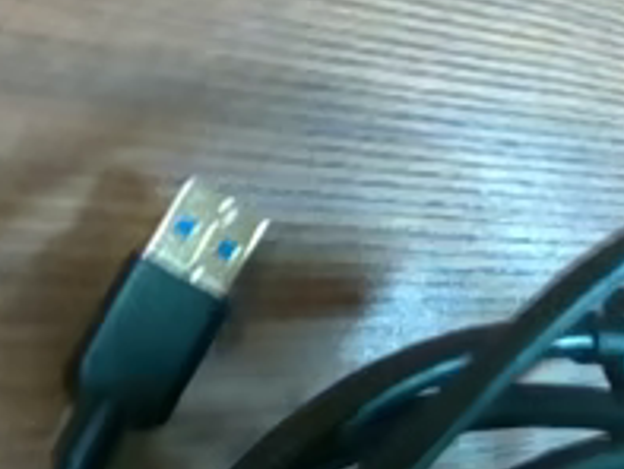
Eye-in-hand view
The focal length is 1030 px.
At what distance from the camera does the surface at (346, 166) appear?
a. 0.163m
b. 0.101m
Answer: a
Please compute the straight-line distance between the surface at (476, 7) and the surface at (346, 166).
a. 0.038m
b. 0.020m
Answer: a
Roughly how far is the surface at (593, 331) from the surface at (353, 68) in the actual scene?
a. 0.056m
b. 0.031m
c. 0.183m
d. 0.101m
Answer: a
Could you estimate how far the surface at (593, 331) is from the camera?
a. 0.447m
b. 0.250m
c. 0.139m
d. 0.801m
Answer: c
